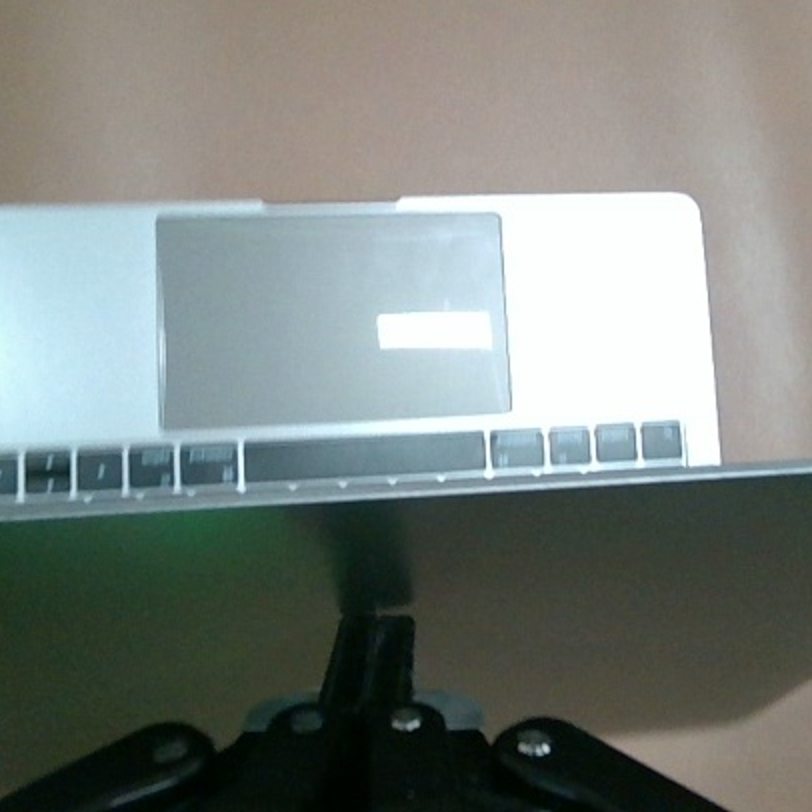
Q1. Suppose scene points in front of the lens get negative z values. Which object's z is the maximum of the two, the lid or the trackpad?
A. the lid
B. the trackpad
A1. A

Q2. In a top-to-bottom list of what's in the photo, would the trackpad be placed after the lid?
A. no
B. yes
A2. A

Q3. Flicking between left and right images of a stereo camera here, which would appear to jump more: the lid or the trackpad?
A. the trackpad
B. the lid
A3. B

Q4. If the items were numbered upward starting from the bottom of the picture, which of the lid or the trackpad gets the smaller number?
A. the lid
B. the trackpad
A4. A

